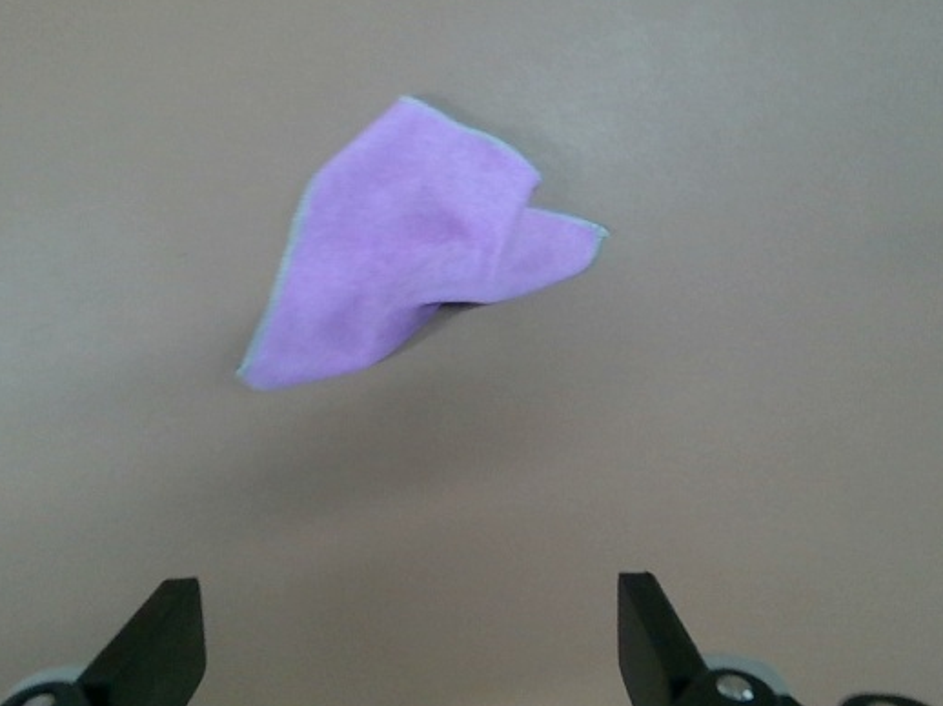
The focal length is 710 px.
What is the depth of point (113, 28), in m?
0.469
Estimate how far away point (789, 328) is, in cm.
48.8
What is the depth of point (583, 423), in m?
0.504
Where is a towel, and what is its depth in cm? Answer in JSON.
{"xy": [414, 244], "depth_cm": 48.4}
